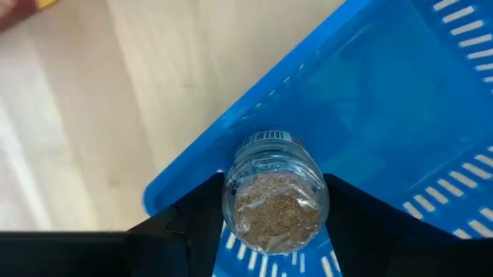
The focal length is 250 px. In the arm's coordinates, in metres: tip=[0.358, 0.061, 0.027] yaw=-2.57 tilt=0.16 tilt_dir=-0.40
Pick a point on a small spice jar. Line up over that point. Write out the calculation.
Small spice jar: pixel (274, 193)
Going straight down, the gripper lands at: (271, 184)
Offset right in the image ≈ 0.001 m
Offset up in the image ≈ 0.008 m, after correcting for the viewing angle (in raw pixels, the point is below the landing spot)
Image right, in the arm's axes = (cos(yaw), sin(yaw)) = (cos(-2.57), sin(-2.57)) = (-0.841, -0.541)
Image up, in the arm's axes = (-sin(yaw), cos(yaw)) = (0.541, -0.841)
Move = offset right × image right + offset up × image up = 0.001 × (-0.841, -0.541) + 0.008 × (0.541, -0.841) = (0.003, -0.007) m
New position = tip + move = (0.358, 0.061) + (0.003, -0.007) = (0.361, 0.054) m
Length of the move = √(0.003² + (-0.007)²) = 0.008 m
Already lined up (within 0.02 m)? 0.008 < 0.02, so yes
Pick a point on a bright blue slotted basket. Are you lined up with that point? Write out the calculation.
Bright blue slotted basket: pixel (377, 91)
Going straight down, the gripper lands at: (271, 184)
Offset right in the image ≈ 0.053 m
Offset up in the image ≈ 0.040 m
Image right, in the arm's axes = (cos(yaw), sin(yaw)) = (cos(-2.57), sin(-2.57)) = (-0.841, -0.541)
Image up, in the arm's axes = (-sin(yaw), cos(yaw)) = (0.541, -0.841)
Move = offset right × image right + offset up × image up = 0.053 × (-0.841, -0.541) + 0.040 × (0.541, -0.841) = (-0.023, -0.062) m
New position = tip + move = (0.358, 0.061) + (-0.023, -0.062) = (0.335, -0.001) m
Length of the move = √((-0.023)² + (-0.062)²) = 0.066 m
Lined up (within 0.02 m)? 0.066 ≥ 0.02, so no
